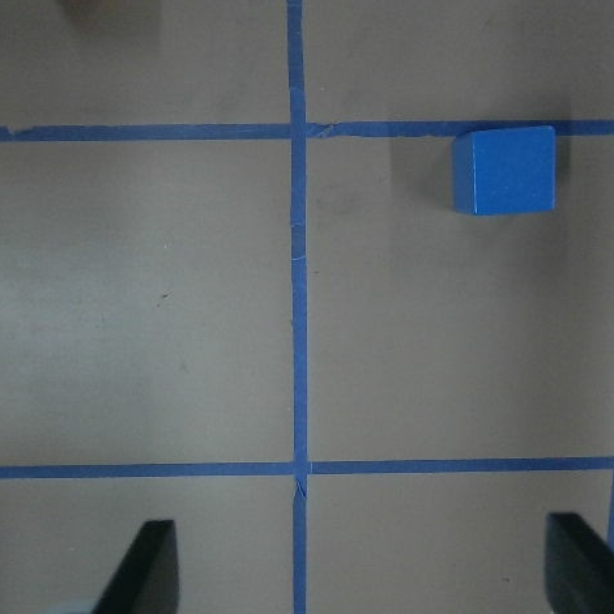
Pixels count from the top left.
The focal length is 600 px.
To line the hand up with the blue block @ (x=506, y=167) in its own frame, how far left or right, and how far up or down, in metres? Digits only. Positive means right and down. [0.102, -0.125]
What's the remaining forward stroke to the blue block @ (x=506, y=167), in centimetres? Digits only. 21.1
